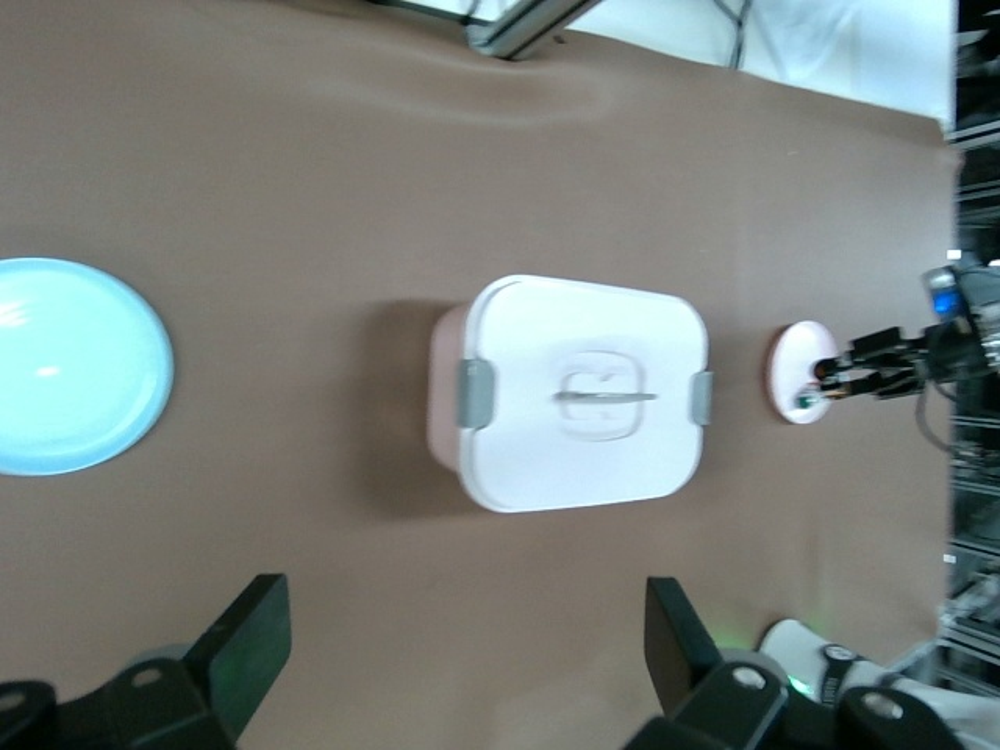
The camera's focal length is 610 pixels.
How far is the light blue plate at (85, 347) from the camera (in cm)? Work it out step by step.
Real size ≈ 17.8 cm
Opposite edges: (86, 266), (86, 466)
Size in the image = 466 − 266 = 200 px
Depth = focal length × real size / size in the image = 610 × 17.8 / 200 = 54.3 cm
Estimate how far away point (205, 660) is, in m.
0.115
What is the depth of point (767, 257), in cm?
103.4
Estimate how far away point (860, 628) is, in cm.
125.4
